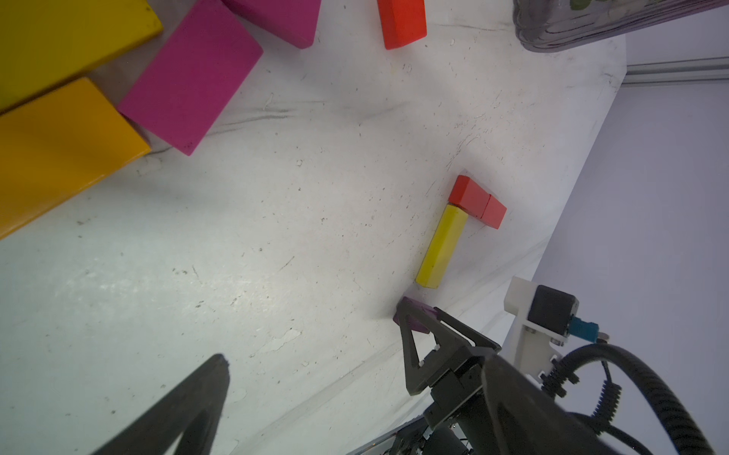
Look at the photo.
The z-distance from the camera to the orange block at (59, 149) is 9.3 cm.
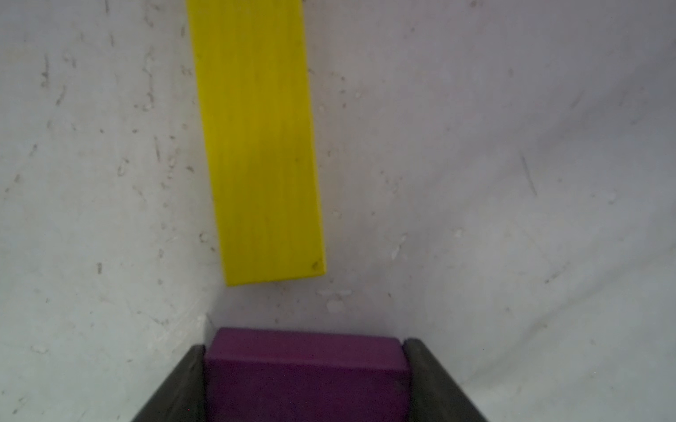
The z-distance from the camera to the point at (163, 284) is 9.3 cm.
